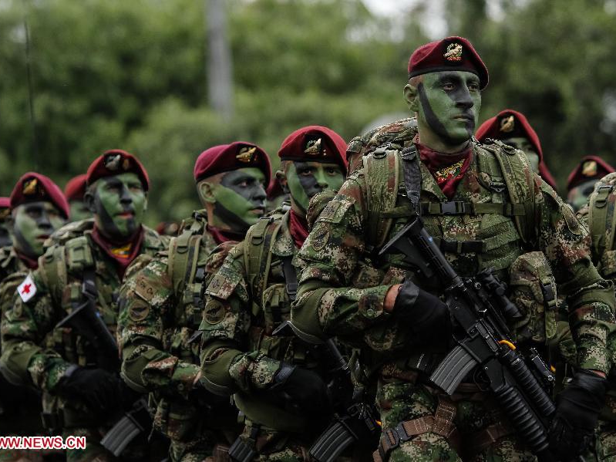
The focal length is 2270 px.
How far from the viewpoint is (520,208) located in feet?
35.3

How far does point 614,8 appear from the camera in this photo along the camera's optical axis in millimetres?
42587

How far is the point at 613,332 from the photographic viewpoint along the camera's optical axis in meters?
10.9

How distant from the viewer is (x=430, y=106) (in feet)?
35.8

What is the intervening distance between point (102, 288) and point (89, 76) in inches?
1993

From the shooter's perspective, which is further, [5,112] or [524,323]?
[5,112]

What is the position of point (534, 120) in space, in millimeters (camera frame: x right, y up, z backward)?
(4191, 2038, -42058)

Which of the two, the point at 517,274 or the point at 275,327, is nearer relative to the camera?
the point at 517,274

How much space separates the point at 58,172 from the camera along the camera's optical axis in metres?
65.1

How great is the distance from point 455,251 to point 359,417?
6.89 feet

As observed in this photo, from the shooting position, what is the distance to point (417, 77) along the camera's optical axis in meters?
11.1

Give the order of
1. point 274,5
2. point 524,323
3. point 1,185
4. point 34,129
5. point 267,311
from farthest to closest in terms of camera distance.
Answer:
point 274,5 → point 1,185 → point 34,129 → point 267,311 → point 524,323

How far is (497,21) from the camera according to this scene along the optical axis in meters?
42.9

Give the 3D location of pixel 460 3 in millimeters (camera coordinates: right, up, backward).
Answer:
(2913, 4340, -43403)

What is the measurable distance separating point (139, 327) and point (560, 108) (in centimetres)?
2794

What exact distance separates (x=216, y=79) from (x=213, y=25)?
1.45 meters

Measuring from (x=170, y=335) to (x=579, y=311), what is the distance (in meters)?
4.55

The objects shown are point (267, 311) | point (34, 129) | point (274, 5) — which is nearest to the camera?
point (267, 311)

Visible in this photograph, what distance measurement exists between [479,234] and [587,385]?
0.86 metres

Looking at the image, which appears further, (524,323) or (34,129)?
(34,129)

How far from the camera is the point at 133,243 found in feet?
57.1

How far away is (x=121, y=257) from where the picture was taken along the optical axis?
17.2 m

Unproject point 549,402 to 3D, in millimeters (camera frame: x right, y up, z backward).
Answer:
(1092, -775, -10296)
